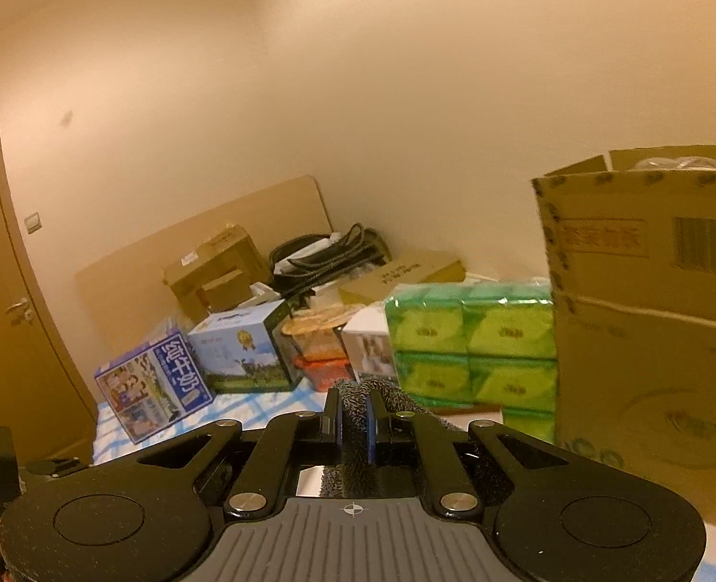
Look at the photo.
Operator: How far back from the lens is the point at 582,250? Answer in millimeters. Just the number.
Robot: 303
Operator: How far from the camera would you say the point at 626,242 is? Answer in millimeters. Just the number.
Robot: 255
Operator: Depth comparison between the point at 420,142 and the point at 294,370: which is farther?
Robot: point at 420,142
